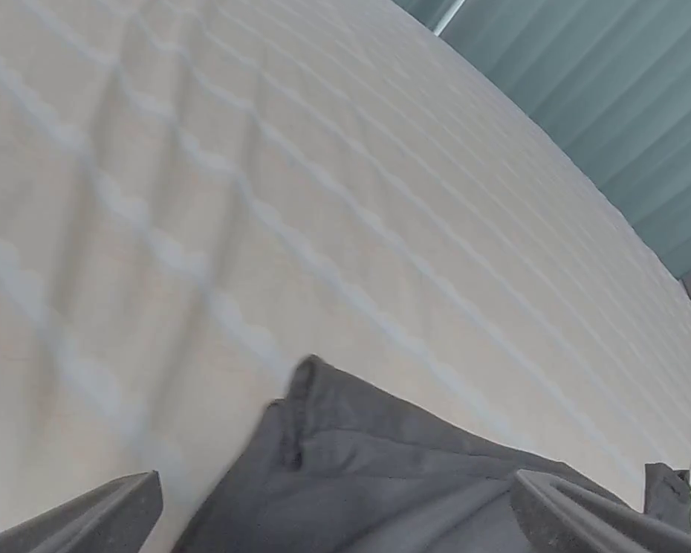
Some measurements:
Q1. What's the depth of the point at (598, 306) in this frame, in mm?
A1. 507 millimetres

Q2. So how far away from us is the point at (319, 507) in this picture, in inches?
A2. 6.3 inches

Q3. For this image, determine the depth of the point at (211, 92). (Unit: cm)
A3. 30.1 centimetres

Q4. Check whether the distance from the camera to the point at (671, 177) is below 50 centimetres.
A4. no

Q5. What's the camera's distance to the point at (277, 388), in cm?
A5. 19.2 centimetres

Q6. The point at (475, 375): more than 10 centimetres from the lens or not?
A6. yes

